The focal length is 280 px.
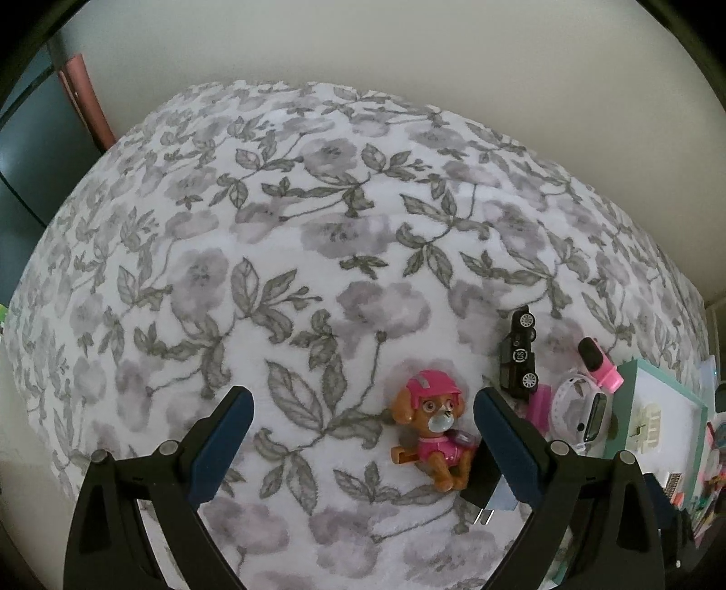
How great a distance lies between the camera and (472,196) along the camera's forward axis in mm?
254

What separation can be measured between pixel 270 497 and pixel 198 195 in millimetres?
298

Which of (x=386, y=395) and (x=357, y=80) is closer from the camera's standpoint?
(x=386, y=395)

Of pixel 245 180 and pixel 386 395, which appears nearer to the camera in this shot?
pixel 386 395

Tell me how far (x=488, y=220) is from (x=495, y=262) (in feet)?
0.159

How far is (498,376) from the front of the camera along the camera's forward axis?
0.629 feet

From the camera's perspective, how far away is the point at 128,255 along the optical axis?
22.2 centimetres

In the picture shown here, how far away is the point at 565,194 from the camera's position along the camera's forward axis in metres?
0.272

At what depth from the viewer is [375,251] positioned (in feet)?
0.743

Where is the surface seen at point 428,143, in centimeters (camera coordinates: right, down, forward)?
(8.1, -20.4, 28.7)

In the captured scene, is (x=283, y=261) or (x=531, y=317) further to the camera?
(x=283, y=261)

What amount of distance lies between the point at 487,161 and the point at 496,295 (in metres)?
0.188

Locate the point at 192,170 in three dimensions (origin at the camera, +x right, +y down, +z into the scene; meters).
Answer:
(-0.211, -0.177, 0.268)

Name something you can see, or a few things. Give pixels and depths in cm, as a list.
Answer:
- toy dog (431, 435): 15.3 cm
- floral bedspread (317, 226): 23.3 cm
- black charger plug (480, 488): 14.1 cm

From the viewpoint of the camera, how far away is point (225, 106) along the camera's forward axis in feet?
1.089

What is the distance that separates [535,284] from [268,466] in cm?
26.6

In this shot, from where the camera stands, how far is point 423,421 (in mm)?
152

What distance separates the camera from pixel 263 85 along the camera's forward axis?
358mm
